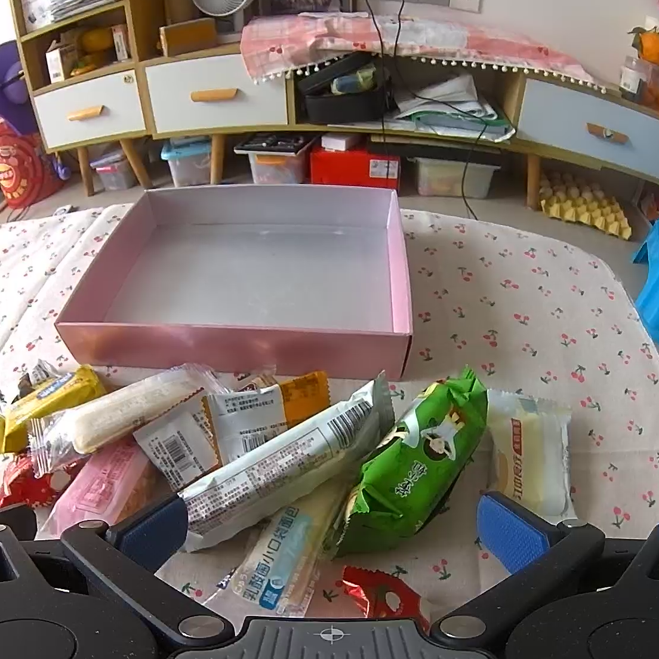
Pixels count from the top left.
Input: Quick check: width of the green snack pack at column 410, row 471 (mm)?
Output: 41mm
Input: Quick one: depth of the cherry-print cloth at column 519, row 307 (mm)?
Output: 354mm
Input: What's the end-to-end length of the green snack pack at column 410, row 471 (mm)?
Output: 116mm
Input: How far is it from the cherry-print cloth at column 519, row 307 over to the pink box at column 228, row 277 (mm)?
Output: 251mm
